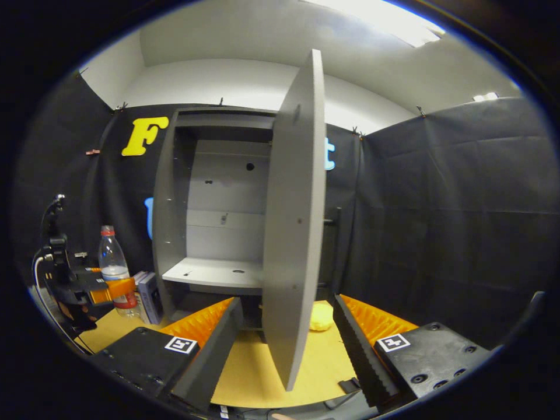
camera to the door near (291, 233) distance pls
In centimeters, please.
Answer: Close to 25.4 centimeters.
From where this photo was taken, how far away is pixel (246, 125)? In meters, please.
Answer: Its depth is about 0.579 meters.
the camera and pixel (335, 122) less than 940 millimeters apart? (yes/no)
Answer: No
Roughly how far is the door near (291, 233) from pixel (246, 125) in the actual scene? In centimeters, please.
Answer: Around 50.9 centimeters, point to point.
